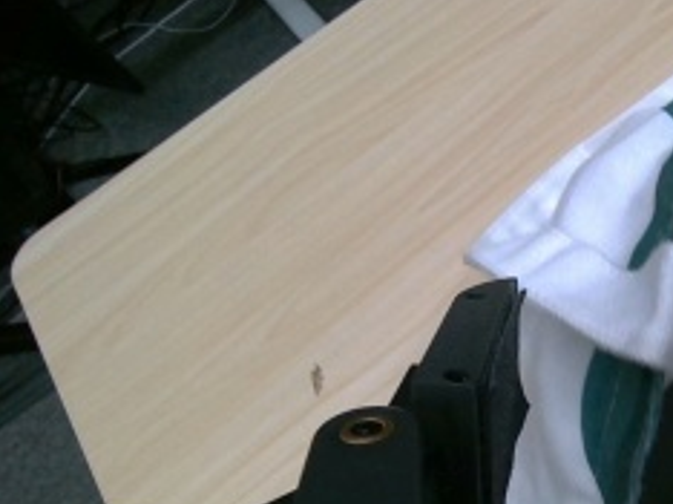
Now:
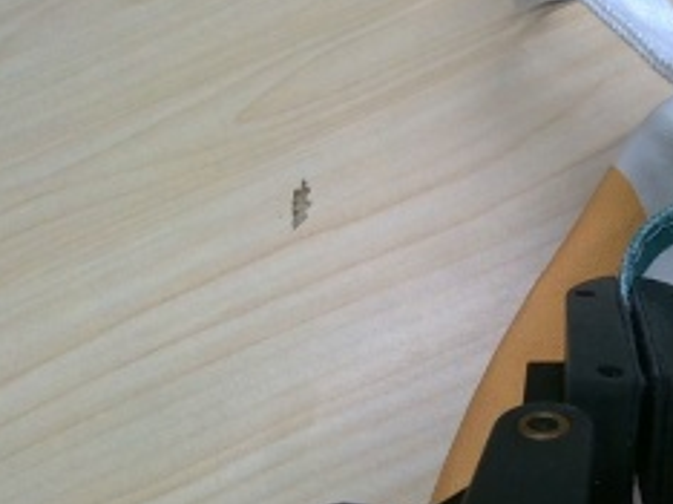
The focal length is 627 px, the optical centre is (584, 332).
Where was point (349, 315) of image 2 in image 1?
hidden
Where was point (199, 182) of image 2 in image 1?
[253, 383]
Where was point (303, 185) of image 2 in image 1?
[316, 367]
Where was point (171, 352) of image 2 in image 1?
[258, 491]
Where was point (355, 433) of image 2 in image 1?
out of view
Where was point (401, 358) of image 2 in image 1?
hidden
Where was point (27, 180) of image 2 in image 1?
[146, 411]
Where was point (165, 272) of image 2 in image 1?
[243, 443]
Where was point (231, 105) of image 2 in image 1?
[261, 330]
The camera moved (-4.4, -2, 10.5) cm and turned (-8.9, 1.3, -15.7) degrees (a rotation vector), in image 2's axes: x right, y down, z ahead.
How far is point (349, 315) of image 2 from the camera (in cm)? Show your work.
Same point in image 1: hidden, so can't triangulate
Depth by eye ≈ 17.8 cm
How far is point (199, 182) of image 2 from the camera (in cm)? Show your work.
Same point in image 1: (253, 383)
Lens distortion: small
Without the rotation = (253, 383) rotated by (8.9, -1.3, 15.7) degrees = (243, 191)
Shift in x = 243 - 199 = 44 px
Pixels from centre = 243 - 584 = -341 px
Depth = (focal length · move right - pixels from centre · move ahead) / shift = (627 · (-4.4) - (-341) · 10.5) / 44 = (-2758.8 - (-3580.5)) / 44 = 821.7 / 44 = 18.7 cm
